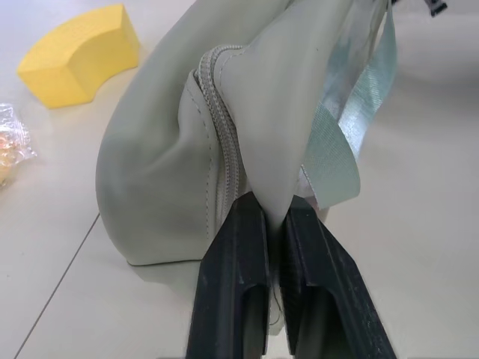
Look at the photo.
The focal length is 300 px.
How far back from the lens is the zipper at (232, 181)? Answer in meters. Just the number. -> 0.099
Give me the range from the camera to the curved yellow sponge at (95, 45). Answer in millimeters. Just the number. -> 304
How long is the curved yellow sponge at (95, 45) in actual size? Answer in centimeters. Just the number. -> 13.2
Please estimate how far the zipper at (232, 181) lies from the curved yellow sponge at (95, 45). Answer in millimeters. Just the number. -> 290
